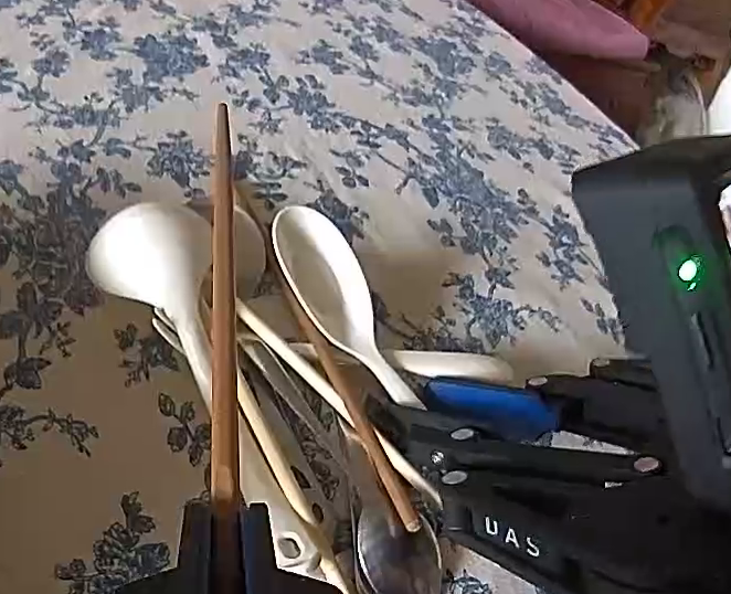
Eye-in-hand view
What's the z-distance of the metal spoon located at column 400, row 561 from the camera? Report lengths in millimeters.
approx. 218 millimeters
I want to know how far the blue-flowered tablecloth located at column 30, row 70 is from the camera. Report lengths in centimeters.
approx. 36.7 centimeters
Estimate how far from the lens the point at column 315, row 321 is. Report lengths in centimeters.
approx. 26.4 centimeters
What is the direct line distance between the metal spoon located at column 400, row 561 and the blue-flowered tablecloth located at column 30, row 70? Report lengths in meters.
approx. 0.350 meters
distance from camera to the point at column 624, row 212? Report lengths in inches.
approx. 5.3 inches
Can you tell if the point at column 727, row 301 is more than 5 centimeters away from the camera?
yep
